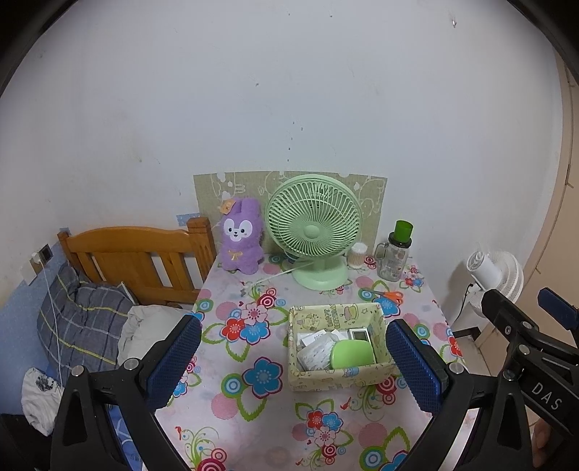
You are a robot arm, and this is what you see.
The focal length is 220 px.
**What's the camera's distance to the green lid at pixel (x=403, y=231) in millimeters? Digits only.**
556

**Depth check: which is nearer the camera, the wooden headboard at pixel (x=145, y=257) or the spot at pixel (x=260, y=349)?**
spot at pixel (x=260, y=349)

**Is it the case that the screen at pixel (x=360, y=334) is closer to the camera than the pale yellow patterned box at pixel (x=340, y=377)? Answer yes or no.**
no

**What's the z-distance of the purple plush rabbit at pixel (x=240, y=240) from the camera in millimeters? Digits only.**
627

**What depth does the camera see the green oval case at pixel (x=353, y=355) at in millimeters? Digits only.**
382

